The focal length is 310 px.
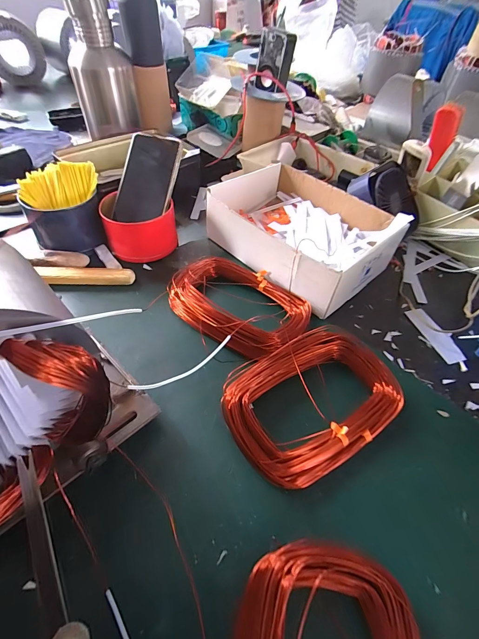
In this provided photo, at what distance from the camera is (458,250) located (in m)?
0.51

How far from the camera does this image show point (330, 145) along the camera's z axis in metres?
0.64

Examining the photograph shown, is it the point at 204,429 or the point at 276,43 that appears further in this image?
the point at 276,43

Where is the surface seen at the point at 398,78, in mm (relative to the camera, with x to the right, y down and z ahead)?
(341, -516, 660)

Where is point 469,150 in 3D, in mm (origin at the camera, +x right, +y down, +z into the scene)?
(411, -302, 551)

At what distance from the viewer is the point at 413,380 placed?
1.178 ft

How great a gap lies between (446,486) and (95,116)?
3.024ft

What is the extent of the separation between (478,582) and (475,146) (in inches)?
25.23

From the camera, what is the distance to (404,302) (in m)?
0.44

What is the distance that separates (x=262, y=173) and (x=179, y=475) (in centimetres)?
47.1

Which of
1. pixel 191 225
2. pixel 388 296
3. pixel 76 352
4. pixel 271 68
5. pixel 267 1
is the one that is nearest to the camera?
pixel 76 352

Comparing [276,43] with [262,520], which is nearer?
[262,520]

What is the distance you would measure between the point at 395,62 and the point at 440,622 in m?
1.33

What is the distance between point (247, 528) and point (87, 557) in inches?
4.90

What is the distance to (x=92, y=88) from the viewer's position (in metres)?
0.64

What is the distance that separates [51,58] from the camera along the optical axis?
1026mm

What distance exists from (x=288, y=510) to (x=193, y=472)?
0.09 metres

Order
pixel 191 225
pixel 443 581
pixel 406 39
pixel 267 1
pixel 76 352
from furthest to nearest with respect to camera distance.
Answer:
pixel 267 1, pixel 406 39, pixel 191 225, pixel 443 581, pixel 76 352

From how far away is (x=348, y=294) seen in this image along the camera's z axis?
1.378 ft

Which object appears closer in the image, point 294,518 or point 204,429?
point 294,518

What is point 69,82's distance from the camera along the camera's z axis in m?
1.03

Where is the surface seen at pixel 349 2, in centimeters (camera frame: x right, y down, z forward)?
(55.8, -161.6, 157.3)

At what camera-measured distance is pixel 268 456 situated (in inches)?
10.68
